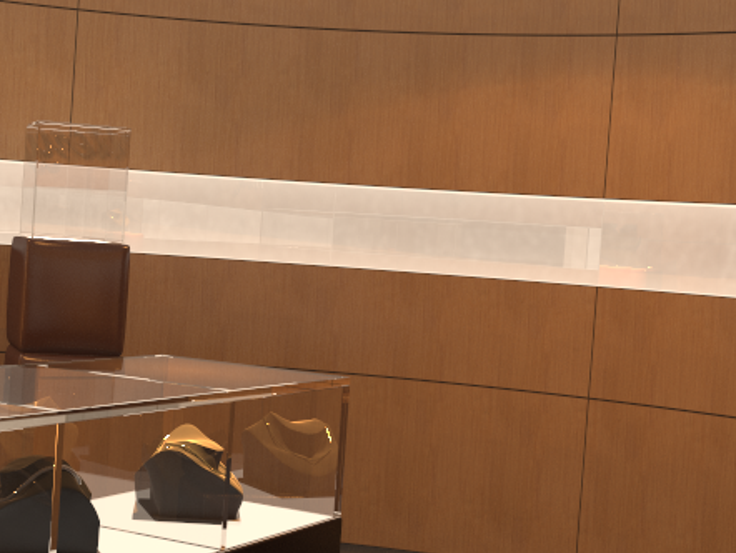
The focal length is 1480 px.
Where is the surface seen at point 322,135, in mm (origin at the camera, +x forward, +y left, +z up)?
(7206, 226, 686)

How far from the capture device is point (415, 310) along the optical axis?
7.16 metres

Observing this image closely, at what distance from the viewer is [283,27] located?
720 centimetres

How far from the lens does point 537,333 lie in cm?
700

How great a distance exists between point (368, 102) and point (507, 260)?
1.02 metres

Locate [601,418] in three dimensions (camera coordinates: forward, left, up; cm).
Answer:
(686, -106, -65)

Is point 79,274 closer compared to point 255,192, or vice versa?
point 79,274

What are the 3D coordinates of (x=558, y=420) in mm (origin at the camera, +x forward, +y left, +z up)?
(6956, -880, -670)

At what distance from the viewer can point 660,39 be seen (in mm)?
6759

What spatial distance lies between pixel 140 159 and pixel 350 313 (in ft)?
4.17

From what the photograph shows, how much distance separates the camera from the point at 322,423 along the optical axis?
3.80 metres

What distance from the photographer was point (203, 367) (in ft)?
12.8

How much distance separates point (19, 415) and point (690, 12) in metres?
4.73

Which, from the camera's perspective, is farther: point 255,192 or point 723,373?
point 255,192

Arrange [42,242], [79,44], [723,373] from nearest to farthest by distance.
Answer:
[42,242] < [723,373] < [79,44]

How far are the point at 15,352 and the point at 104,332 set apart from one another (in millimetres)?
404

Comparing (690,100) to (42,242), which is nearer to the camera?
(42,242)

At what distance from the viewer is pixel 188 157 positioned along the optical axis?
23.5 ft

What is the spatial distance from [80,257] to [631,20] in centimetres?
271

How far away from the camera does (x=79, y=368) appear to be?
11.8 feet

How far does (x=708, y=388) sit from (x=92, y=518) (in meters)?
4.22

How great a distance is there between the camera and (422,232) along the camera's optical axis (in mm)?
7160

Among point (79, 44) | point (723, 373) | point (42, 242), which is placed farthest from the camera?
point (79, 44)
